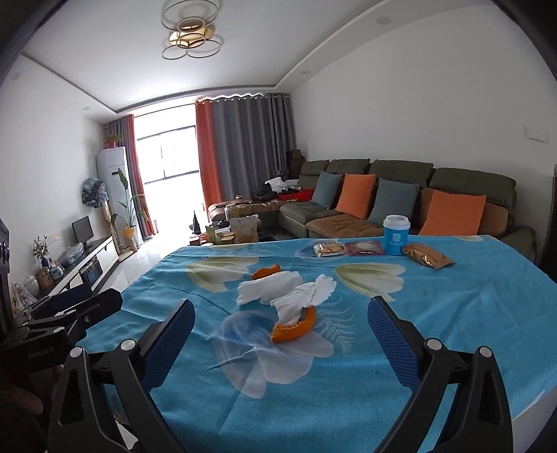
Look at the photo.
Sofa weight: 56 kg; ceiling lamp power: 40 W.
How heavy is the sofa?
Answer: The sofa weighs 56 kg.
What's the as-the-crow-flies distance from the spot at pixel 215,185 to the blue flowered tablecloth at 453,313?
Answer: 3.99 metres
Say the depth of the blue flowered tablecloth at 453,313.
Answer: 0.21 metres
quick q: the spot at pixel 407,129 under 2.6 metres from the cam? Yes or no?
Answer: Yes
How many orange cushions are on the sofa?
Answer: Two cushions
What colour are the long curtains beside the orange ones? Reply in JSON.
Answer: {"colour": "grey"}
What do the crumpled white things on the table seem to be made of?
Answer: Thin paper or tissue
